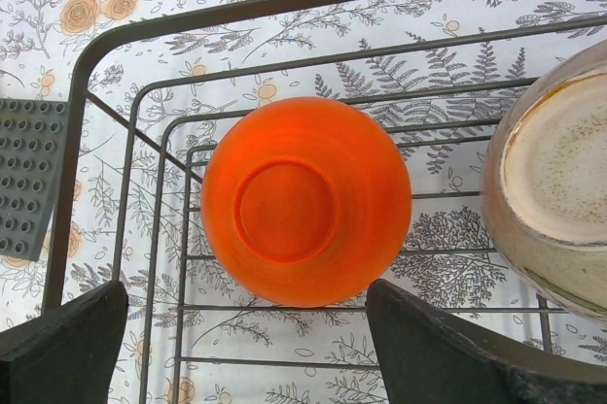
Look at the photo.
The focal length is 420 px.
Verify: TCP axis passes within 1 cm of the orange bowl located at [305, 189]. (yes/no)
No
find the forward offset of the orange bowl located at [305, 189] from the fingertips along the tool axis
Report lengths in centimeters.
4.8 cm
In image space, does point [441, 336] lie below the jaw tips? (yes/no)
Yes
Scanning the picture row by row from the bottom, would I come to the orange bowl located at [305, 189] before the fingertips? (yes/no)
No
